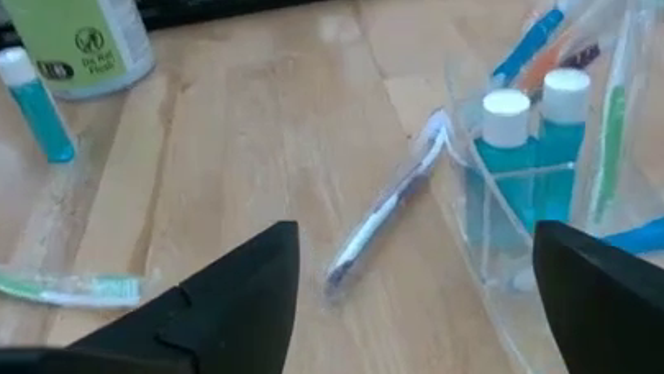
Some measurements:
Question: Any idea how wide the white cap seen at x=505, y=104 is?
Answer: 2.1cm

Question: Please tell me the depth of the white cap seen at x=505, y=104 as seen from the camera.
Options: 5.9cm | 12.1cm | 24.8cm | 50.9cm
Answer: 24.8cm

